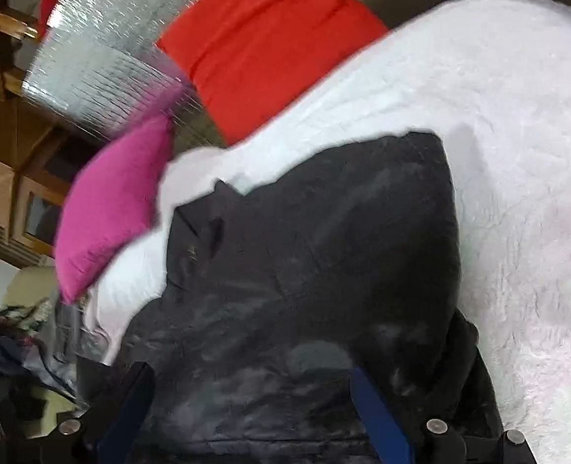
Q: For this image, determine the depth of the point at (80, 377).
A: 39.9cm.
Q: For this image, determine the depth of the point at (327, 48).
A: 44.6cm.
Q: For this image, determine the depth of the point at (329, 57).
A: 45.1cm.
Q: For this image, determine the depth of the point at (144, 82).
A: 70.1cm.
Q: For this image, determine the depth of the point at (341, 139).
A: 30.8cm.
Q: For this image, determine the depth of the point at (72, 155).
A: 76.9cm.
